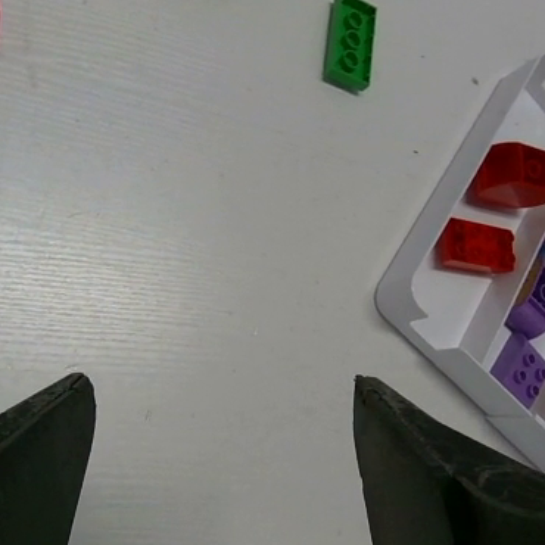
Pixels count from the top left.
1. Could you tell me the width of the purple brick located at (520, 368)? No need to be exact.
37 millimeters.
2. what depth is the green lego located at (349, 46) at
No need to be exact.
400 millimeters.
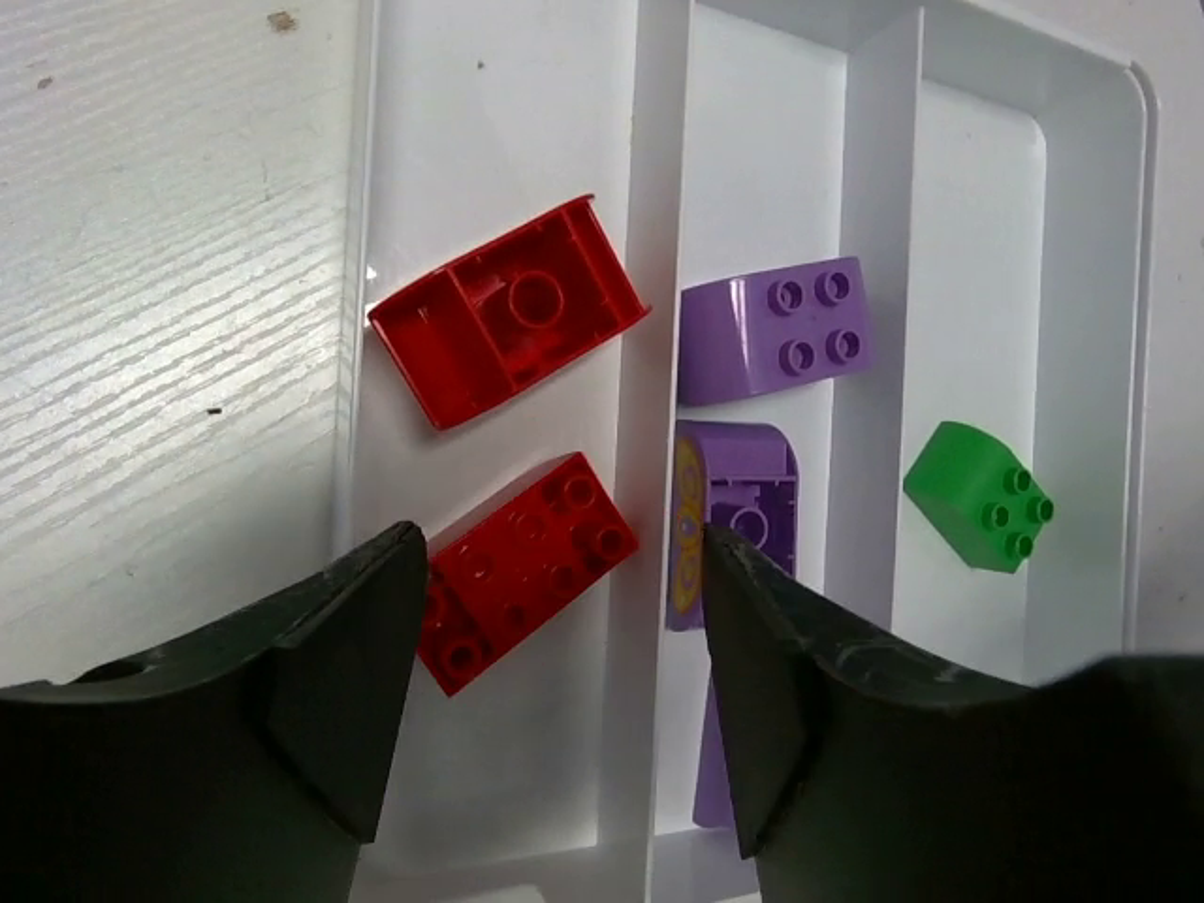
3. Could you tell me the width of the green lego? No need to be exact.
37 millimeters.
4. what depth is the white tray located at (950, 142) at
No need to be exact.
271 millimeters.
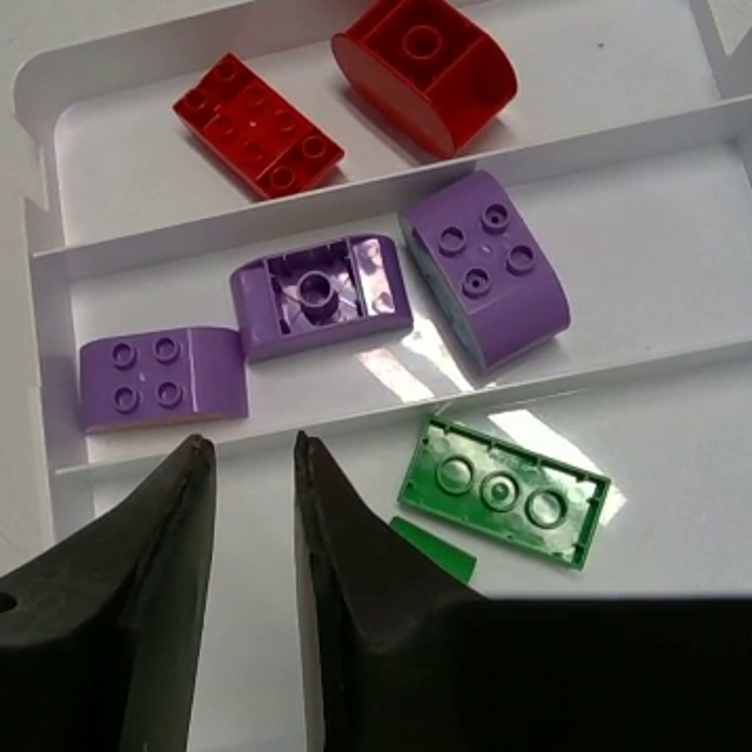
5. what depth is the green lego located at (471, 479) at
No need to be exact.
279 millimeters.
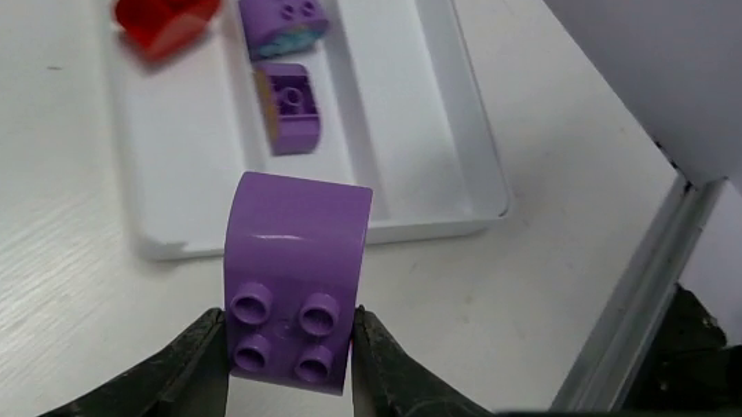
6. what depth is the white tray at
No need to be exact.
419 millimeters.
